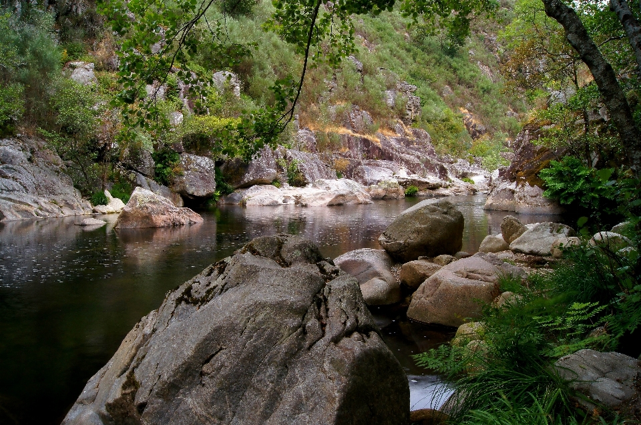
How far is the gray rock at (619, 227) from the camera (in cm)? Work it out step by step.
Edge pixels: (610, 231), (629, 221)
True span ≈ 34.3 cm
Span in pixels = √((629 - 610)² + (231 - 221)²) = 21 px
Focal length ≈ 420 px
Depth = focal length × true span / span in pixels = 420 × 34.3 / 21 = 686.0 cm
